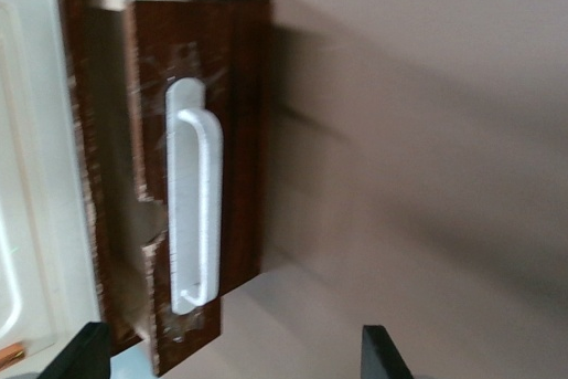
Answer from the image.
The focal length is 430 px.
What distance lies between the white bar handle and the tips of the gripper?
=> 19.6 centimetres
